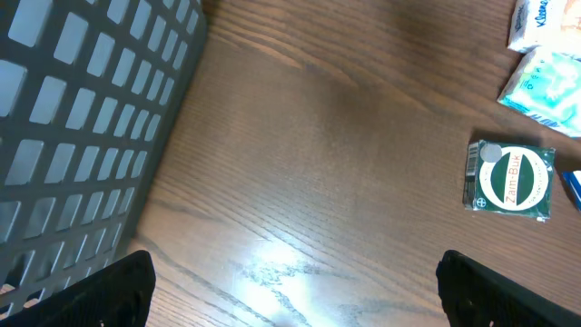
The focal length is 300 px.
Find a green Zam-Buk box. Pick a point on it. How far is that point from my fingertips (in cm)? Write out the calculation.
Where the fingertips would meet: pixel (289, 268), depth ≈ 9.5 cm
Green Zam-Buk box: pixel (509, 168), depth ≈ 25.6 cm
Forward = object depth − fingertip depth = 25.6 − 9.5 = 16.1 cm
Right of the fingertips ≈ 19.2 cm
Down from the fingertips ≈ -3.0 cm
Distance = √(forward² + right² + down²) = √(16.1² + 19.2² + (-3.0)²) = 25.2 cm
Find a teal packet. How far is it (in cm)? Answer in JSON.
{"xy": [541, 92], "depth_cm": 25.2}
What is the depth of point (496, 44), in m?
0.286
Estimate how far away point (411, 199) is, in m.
0.289
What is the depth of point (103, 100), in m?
0.196
